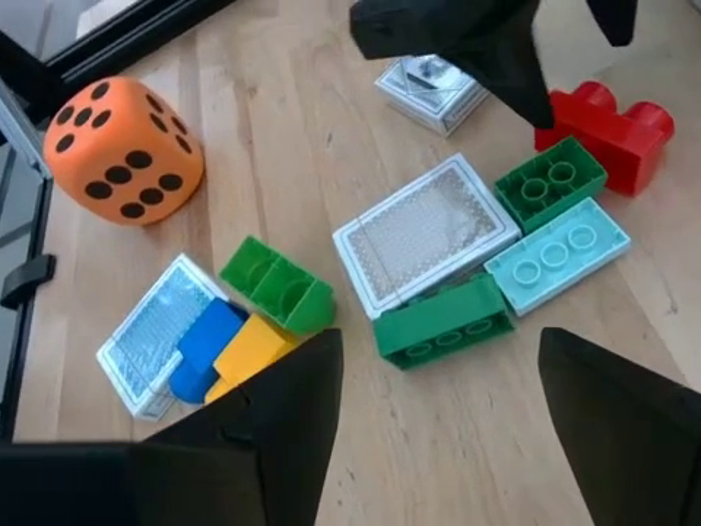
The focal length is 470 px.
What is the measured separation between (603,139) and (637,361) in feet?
0.345

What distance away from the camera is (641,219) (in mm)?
223

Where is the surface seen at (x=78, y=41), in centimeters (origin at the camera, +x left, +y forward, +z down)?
(30.3, 55.5, -24.8)

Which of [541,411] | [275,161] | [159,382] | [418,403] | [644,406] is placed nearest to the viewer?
[644,406]

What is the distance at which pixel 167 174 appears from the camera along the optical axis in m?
0.362

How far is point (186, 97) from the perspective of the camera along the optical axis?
461mm

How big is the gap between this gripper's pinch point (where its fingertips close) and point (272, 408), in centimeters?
5.1

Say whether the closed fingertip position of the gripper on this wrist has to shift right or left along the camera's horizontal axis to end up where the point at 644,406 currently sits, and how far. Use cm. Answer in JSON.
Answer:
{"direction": "right", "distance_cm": 2.1}

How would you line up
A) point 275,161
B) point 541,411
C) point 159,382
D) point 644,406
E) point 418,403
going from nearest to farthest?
1. point 644,406
2. point 541,411
3. point 418,403
4. point 159,382
5. point 275,161

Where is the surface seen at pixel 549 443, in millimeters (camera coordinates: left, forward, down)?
(-89, 201, 81)

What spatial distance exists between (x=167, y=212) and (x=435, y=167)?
0.218 metres

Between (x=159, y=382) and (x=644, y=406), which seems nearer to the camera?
(x=644, y=406)

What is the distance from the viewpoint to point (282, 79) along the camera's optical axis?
406 mm

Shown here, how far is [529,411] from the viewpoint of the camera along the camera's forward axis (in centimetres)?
21.0

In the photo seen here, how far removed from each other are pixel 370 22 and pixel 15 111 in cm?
47.7

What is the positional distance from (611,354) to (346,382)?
0.189 meters

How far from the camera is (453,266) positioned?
239mm

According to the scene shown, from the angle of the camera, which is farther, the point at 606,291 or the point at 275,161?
the point at 275,161

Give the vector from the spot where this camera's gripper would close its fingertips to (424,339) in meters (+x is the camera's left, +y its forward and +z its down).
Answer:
(-0.014, 0.110, 0.017)

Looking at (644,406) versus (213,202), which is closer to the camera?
(644,406)

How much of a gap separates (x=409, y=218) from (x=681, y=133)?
15.1cm

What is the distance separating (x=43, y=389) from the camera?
14.61 inches

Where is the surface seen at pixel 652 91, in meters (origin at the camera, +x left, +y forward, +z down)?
(-0.170, 0.249, -0.097)

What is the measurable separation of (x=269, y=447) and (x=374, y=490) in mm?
188

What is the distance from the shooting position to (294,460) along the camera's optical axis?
7.2 centimetres

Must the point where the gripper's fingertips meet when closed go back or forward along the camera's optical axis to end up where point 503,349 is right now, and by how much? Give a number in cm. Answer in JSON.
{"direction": "forward", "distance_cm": 12.0}

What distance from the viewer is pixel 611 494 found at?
7.3 centimetres
